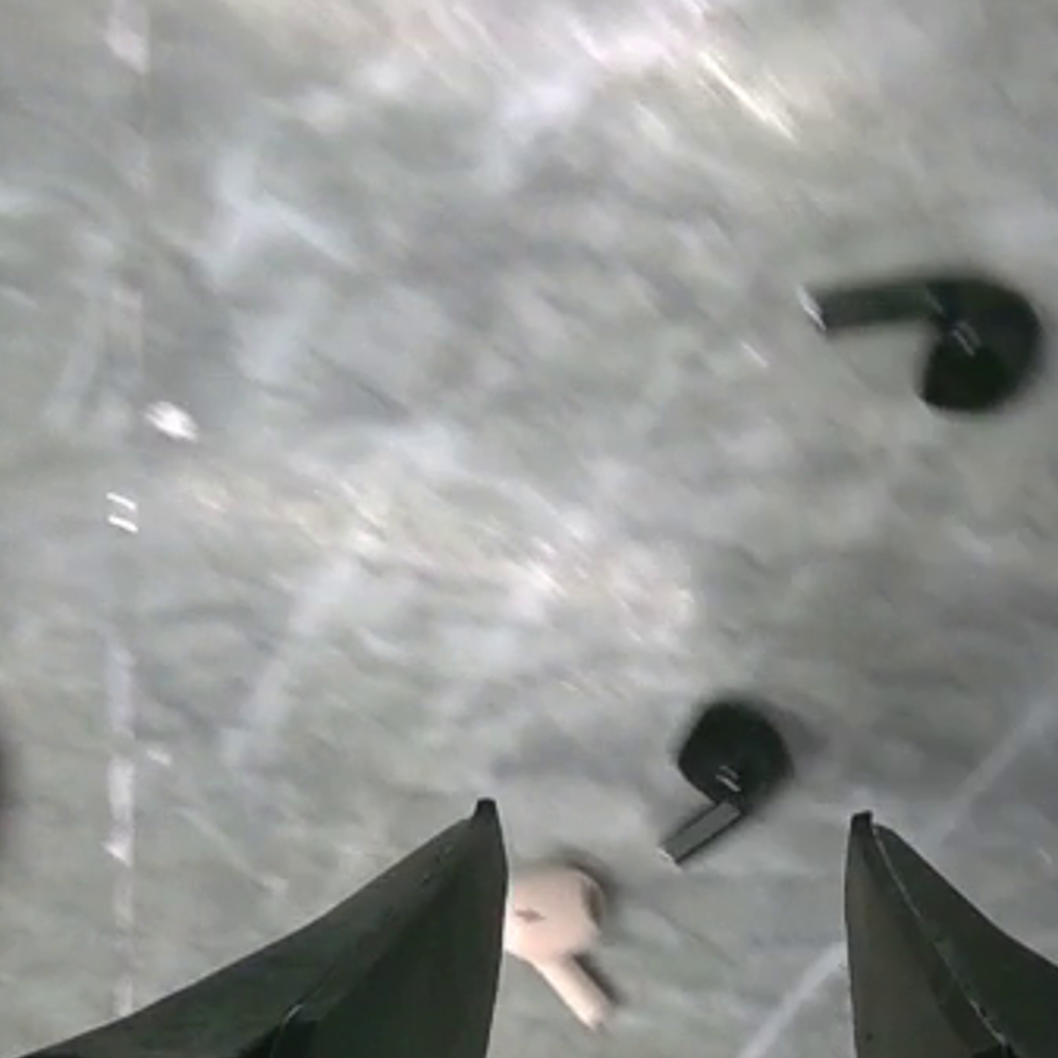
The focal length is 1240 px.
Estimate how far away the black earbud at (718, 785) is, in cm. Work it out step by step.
Physical size ≈ 1.5 cm
Endpoints: (680, 748), (747, 814)
Size in the image = √((747 − 680)² + (814 − 748)²) = 94 px
Depth = focal length × physical size ÷ size in the image = 1240 × 1.5 ÷ 94 = 19.8 cm
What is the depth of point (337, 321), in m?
0.19
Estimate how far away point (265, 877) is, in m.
0.23
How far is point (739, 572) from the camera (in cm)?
18.7
